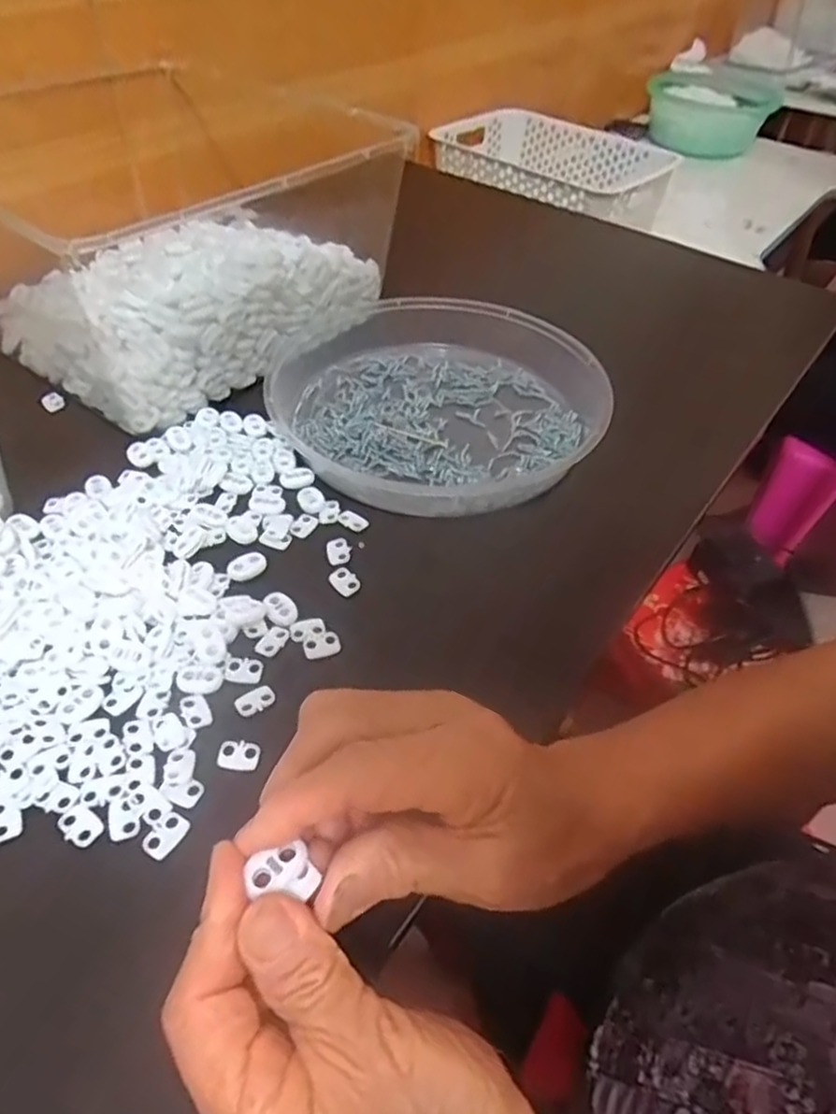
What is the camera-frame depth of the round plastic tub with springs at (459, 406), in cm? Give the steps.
Edges: (263, 402), (613, 402)
Real size across the view ~ 25.3 cm
Apparent size = 613 - 263 = 350 px
Focal length ~ 690 px
Distance = focal length * real size / apparent size = 690 * 25.3 / 350 = 49.9 cm
